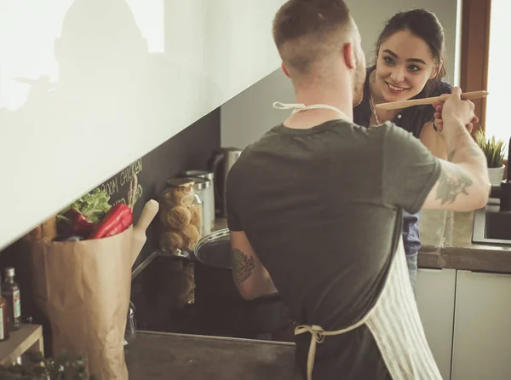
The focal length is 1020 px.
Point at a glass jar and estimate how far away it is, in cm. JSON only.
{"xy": [180, 215], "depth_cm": 353.2}
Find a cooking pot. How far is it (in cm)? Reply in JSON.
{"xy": [227, 296], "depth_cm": 286.0}
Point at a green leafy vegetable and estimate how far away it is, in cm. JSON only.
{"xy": [90, 206], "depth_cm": 248.9}
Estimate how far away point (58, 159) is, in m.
1.91
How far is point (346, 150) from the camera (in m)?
2.32
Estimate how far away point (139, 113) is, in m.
2.19
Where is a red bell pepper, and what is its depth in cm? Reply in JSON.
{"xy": [113, 221], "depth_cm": 234.6}
